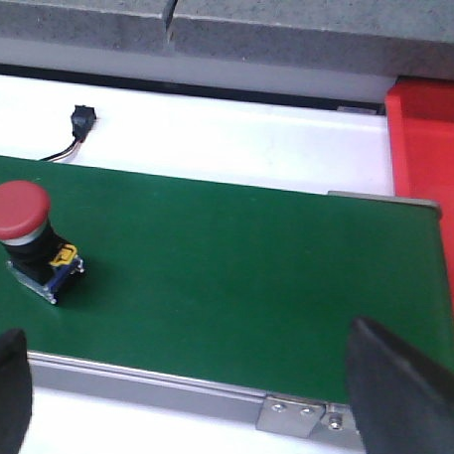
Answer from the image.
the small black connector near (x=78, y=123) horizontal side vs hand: left
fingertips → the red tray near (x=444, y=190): 403 mm
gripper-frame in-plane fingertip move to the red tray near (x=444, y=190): 228 mm right / 53 mm down
